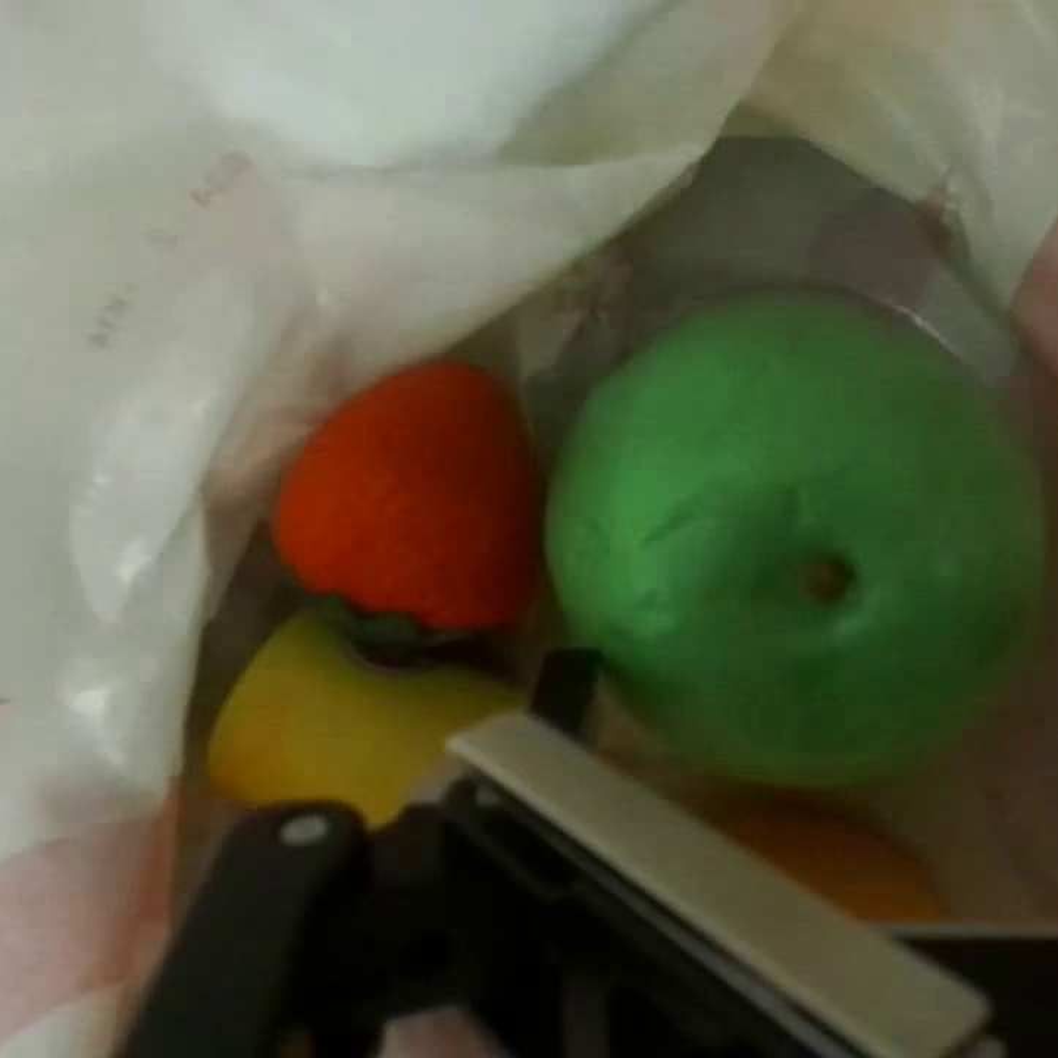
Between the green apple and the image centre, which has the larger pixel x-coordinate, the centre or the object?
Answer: the object
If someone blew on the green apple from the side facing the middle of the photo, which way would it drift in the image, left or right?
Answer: right
